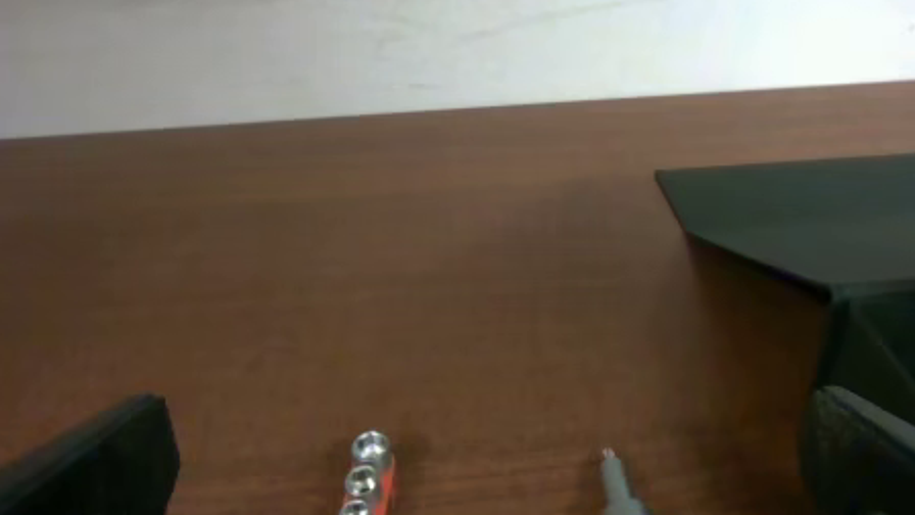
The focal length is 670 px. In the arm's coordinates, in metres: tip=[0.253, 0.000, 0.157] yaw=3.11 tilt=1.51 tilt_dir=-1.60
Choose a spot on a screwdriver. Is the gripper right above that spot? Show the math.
Screwdriver: pixel (623, 513)
Going straight down, the gripper lands: below the image
Offset right in the image ≈ 0.041 m
Offset up in the image ≈ 0.086 m
Image right, in the arm's axes = (cos(yaw), sin(yaw)) = (cos(3.11), sin(3.11)) = (-1.000, 0.032)
Image up, in the arm's axes = (-sin(yaw), cos(yaw)) = (-0.032, -1.000)
Move = offset right * image right + offset up * image up = 0.041 * (-1.000, 0.032) + 0.086 * (-0.032, -1.000) = (-0.044, -0.085) m
New position = tip + move = (0.253, 0.000) + (-0.044, -0.085) = (0.209, -0.085) m
Length of the move = sqrt((-0.044)^2 + (-0.085)^2) = 0.096 m
Lined up (within 0.02 m)? 0.096 >= 0.02, so no
